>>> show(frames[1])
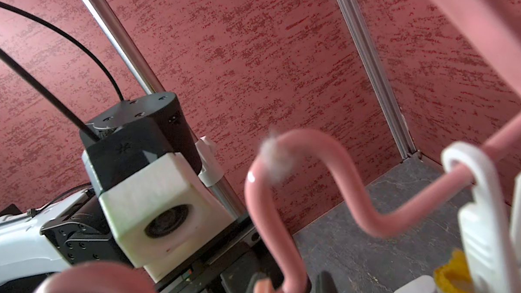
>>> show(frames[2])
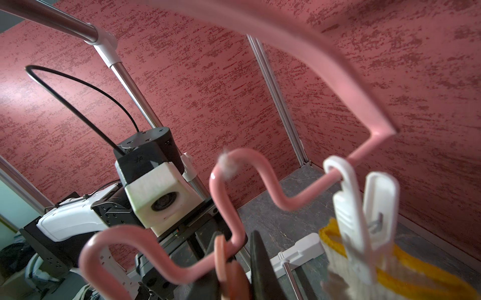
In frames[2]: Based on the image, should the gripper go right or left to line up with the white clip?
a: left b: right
b

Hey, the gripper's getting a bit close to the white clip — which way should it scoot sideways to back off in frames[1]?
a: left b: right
a

